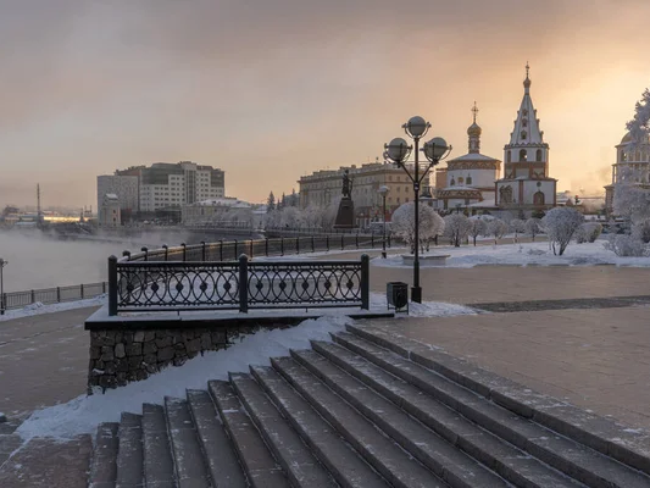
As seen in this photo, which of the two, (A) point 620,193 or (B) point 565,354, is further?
(A) point 620,193

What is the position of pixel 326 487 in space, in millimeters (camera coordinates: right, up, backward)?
(12, -2159, -4680)

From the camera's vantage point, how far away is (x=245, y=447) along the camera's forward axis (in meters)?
5.79

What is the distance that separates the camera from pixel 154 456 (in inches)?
247

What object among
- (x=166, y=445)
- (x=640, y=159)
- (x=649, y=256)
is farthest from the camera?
(x=640, y=159)

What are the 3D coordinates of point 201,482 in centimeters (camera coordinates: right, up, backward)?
(-127, -246, -546)

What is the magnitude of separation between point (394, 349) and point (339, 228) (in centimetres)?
4448

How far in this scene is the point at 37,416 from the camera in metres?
8.36

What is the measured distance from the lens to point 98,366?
8.77 m

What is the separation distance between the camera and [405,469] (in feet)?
14.7

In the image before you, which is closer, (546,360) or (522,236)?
(546,360)

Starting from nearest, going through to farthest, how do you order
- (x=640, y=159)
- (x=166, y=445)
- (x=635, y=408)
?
(x=635, y=408) → (x=166, y=445) → (x=640, y=159)

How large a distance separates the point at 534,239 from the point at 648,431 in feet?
157

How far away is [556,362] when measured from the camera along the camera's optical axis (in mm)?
6296

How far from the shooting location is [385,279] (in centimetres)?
1613

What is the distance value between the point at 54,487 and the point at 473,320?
667 cm

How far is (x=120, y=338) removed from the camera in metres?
8.79

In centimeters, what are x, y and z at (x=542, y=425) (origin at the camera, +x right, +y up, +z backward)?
(188, -157, -455)

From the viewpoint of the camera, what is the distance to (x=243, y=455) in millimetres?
5609

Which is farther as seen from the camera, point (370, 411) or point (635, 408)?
point (370, 411)

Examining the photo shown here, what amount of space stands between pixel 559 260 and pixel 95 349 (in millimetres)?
19452

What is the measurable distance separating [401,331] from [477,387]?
285cm

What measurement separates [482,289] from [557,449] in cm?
976
